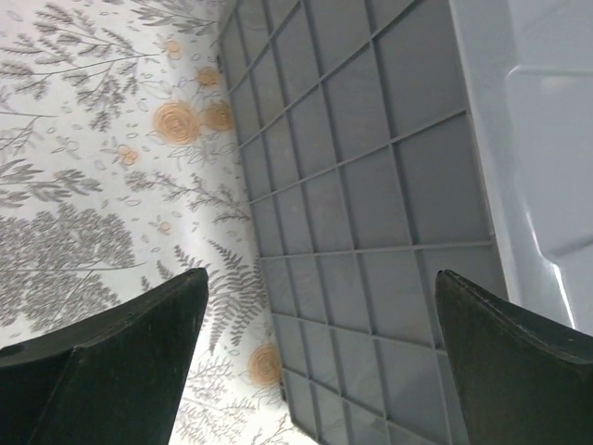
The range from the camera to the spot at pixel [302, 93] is 9.8 in.
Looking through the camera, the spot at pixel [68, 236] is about 12.7 in away.
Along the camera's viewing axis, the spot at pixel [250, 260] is 15.0 in out.
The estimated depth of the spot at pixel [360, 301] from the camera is 9.0 in.
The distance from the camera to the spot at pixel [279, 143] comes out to 11.5 in.
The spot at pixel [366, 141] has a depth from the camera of 7.9 in.
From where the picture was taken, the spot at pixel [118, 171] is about 13.5 in away.
